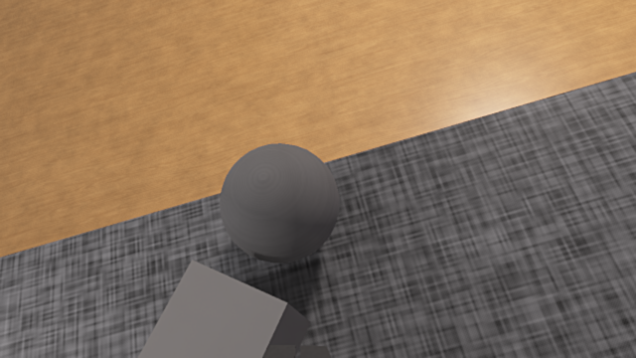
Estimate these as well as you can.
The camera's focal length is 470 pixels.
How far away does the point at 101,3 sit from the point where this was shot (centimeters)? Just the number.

160.2

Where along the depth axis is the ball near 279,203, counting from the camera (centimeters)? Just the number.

19.6

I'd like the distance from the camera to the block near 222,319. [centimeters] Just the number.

18.6

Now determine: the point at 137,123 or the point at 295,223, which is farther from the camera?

point at 137,123

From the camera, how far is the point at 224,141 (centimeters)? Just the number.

125.9

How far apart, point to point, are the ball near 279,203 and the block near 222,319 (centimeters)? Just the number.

5.2

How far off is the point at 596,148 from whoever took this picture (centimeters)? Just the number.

23.7

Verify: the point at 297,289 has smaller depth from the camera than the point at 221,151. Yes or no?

Yes.

